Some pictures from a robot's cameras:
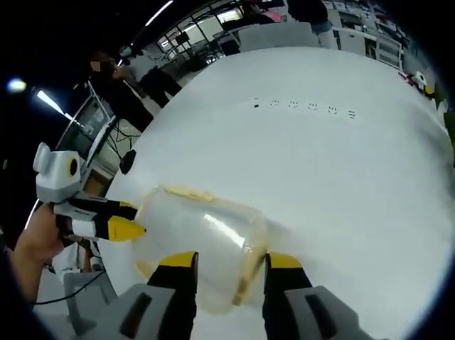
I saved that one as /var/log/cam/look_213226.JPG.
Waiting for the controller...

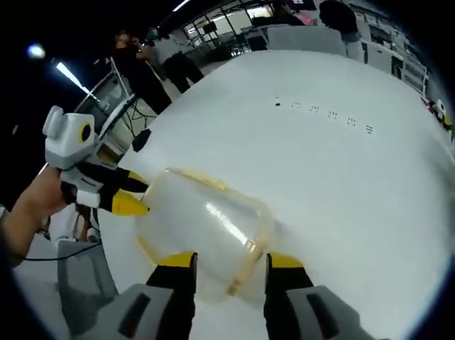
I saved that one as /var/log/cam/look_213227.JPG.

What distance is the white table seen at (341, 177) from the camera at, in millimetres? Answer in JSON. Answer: {"estimate_mm": 168}
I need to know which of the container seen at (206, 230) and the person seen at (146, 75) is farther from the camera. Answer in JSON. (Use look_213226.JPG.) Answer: {"estimate": "person"}
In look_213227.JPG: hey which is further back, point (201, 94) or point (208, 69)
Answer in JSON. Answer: {"estimate": "point (208, 69)"}
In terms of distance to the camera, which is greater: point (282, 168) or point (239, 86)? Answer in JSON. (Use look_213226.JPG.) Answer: {"estimate": "point (239, 86)"}
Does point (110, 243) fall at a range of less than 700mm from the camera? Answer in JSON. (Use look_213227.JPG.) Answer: {"estimate": true}
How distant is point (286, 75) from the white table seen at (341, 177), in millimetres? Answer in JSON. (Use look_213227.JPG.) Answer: {"estimate_mm": 377}
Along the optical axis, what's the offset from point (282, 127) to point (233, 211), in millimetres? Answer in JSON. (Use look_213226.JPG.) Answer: {"estimate_mm": -34}
